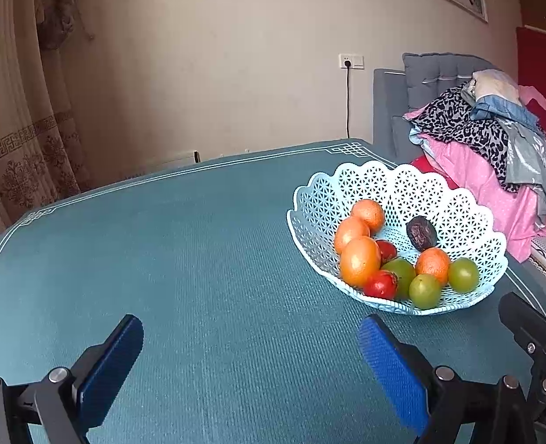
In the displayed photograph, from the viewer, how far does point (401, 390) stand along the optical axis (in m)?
0.068

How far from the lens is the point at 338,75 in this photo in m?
1.418

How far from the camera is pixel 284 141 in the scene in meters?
1.525

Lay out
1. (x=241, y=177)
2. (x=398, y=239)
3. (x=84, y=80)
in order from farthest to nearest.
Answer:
(x=84, y=80), (x=241, y=177), (x=398, y=239)

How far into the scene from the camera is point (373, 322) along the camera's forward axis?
0.102 metres

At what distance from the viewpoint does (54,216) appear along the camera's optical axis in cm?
38.0

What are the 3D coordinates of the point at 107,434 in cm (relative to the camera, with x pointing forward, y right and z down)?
(12.1, -11.6, 15.1)

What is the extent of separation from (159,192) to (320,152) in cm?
31.6

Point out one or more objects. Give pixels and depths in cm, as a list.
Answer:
- teal worktop (186,262): 27.7 cm

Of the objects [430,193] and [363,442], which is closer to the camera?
[363,442]

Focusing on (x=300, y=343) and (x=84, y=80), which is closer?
(x=300, y=343)

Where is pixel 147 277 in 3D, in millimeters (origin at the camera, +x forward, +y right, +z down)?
(257, -131, 57)

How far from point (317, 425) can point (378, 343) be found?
98 millimetres

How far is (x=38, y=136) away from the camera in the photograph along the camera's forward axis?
0.678 metres

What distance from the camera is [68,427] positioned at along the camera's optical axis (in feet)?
0.116

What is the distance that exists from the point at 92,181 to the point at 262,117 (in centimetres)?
100.6

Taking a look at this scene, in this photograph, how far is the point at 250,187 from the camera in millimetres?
413

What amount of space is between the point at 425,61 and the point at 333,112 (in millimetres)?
719
